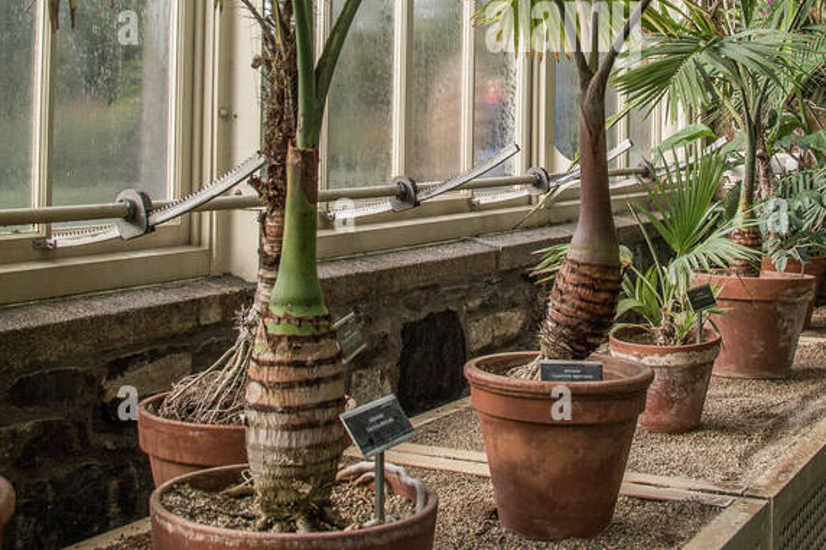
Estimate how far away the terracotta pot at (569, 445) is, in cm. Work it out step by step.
Endpoints: (521, 352), (522, 536)
Real span ≈ 26.6 cm
Apparent span = sqrt((522 - 521)^2 + (536 - 352)^2) = 184 px
Focal length ≈ 1220 px
Distance = focal length * real span / apparent span = 1220 * 26.6 / 184 = 176.4 cm
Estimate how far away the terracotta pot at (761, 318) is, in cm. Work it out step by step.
Endpoints: (768, 272), (768, 379)
Real span ≈ 25.9 cm
Apparent span = 379 - 272 = 107 px
Distance = focal length * real span / apparent span = 1220 * 25.9 / 107 = 295.3 cm
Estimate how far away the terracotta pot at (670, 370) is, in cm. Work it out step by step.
Endpoints: (609, 351), (720, 351)
Real span ≈ 22.1 cm
Apparent span = 720 - 609 = 111 px
Distance = focal length * real span / apparent span = 1220 * 22.1 / 111 = 242.9 cm
